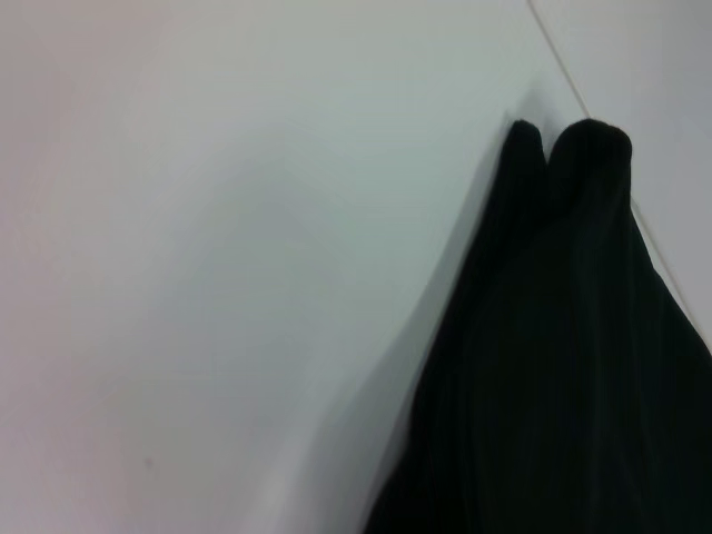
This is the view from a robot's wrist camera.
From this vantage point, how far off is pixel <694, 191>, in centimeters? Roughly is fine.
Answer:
46 centimeters
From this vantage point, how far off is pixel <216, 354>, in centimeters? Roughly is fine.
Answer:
16 centimeters
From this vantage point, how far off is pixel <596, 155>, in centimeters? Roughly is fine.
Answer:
30 centimeters
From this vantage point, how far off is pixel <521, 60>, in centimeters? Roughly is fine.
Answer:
31 centimeters
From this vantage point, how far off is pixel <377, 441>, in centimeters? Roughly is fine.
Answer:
20 centimeters
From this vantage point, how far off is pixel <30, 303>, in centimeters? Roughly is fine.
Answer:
13 centimeters
